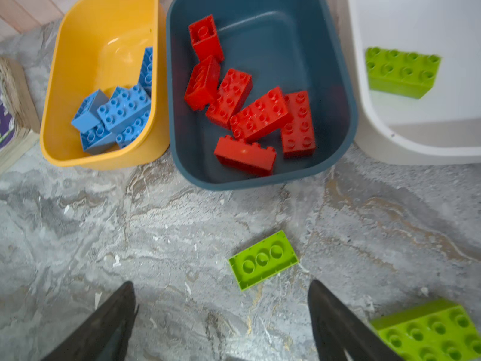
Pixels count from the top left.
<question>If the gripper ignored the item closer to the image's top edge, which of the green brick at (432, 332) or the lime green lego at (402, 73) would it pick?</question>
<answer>The green brick.</answer>
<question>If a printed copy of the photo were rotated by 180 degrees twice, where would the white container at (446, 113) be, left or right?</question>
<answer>Right.</answer>
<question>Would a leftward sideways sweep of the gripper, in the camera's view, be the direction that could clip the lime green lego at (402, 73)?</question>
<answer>No.</answer>
